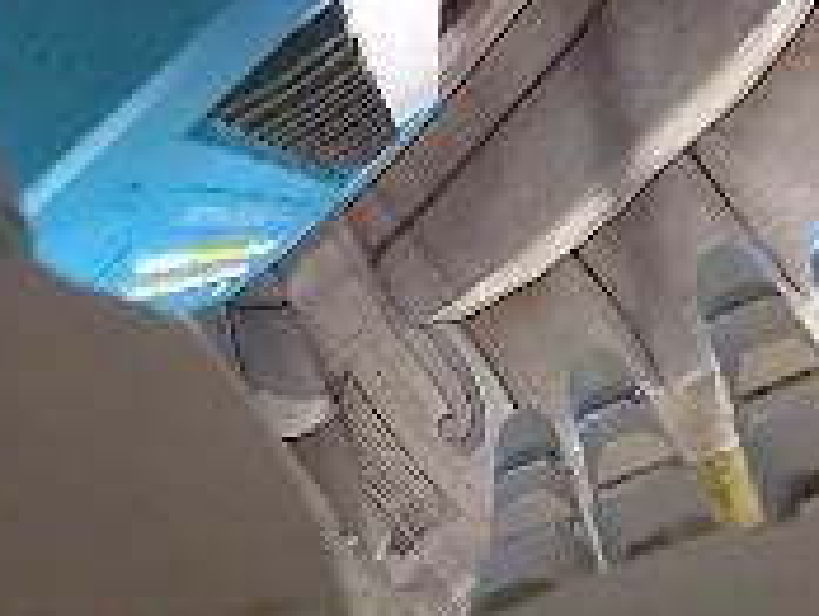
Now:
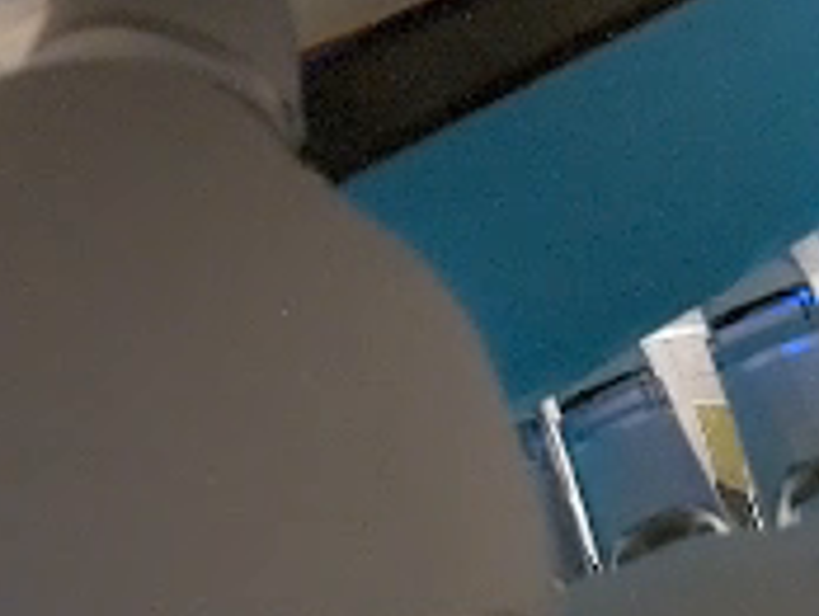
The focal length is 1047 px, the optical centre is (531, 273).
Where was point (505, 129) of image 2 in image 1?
out of view
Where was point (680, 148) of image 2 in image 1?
out of view
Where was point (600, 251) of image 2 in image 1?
out of view
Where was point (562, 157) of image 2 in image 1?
out of view
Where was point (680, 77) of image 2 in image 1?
out of view
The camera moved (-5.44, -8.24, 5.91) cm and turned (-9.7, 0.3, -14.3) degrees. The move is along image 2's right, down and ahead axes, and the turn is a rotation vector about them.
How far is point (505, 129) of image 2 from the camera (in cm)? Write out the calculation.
In image 1: out of view, so can't triangulate
Depth ~ 9.6 cm
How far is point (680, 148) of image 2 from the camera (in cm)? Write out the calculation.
In image 1: out of view, so can't triangulate
Depth ~ 9.8 cm
